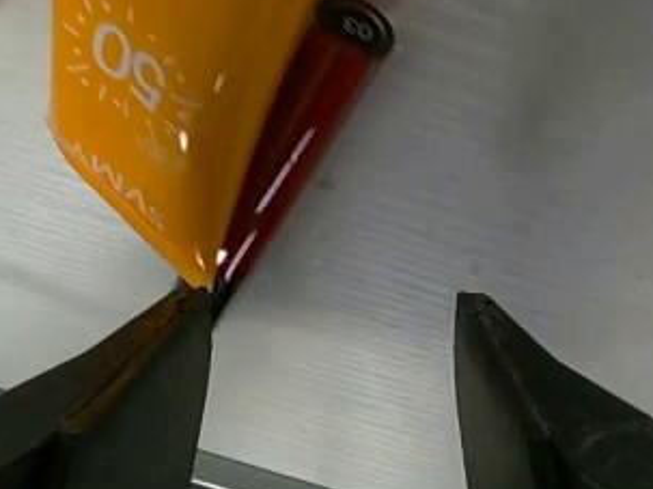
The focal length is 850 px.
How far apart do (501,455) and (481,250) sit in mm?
69

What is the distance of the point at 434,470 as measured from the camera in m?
0.24

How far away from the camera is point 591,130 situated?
135mm

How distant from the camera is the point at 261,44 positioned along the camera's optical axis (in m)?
0.12

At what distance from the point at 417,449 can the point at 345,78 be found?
130 mm

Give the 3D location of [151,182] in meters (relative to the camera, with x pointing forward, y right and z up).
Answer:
(0.143, -0.029, 0.011)

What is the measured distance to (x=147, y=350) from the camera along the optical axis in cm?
11.4

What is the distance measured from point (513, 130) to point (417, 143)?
0.057 feet

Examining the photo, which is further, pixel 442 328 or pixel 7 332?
pixel 7 332

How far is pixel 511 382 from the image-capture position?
0.10 metres

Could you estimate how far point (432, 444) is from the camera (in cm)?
22.6

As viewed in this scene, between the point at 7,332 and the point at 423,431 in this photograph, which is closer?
the point at 423,431

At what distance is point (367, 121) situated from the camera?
14.7 cm

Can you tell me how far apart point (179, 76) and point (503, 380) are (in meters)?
0.06

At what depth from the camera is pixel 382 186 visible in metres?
0.16

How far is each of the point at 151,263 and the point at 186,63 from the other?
0.09 metres

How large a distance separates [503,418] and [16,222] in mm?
141

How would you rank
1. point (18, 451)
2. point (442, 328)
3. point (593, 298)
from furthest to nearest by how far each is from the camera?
1. point (442, 328)
2. point (593, 298)
3. point (18, 451)

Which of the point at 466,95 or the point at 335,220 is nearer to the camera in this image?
the point at 466,95

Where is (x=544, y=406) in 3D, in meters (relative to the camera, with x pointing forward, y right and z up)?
(0.092, 0.024, -0.017)

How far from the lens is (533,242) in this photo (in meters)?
0.16

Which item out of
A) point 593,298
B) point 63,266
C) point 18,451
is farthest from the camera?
point 63,266

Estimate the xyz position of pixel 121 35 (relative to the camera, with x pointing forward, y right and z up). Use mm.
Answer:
(123, -30, 30)
